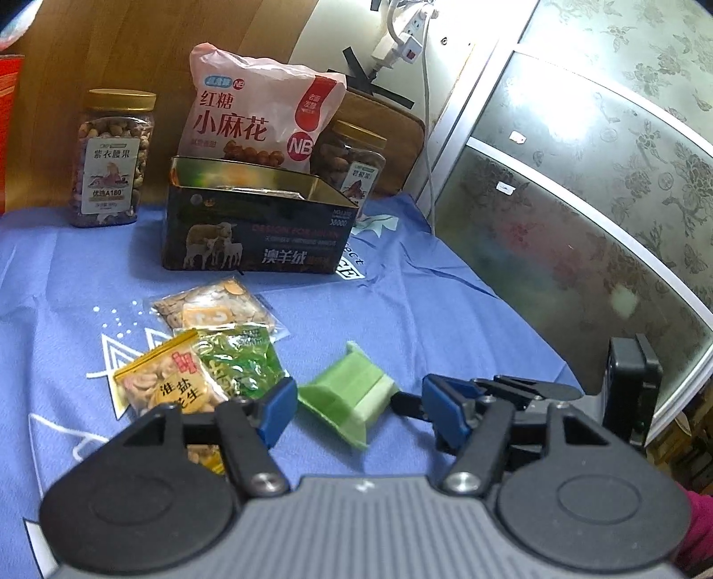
what is distance of point (516, 180) to the camera
In centimetres, please. Leave out the unit.
Answer:
61.4
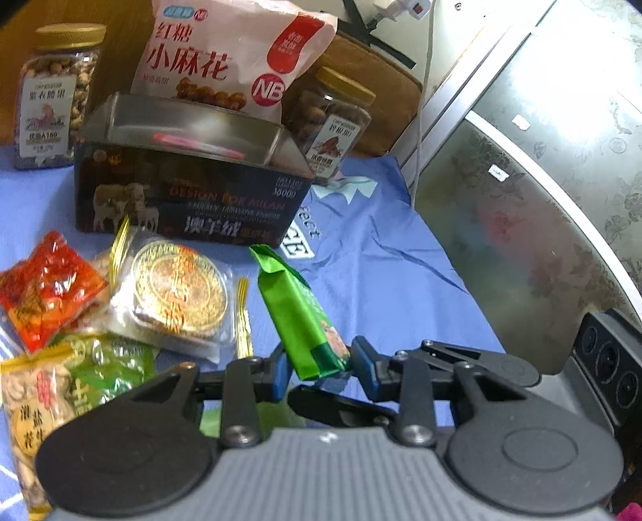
what is distance of point (84, 261) to the camera
In centimetres, please. Leave out the unit.
Answer:
15.1
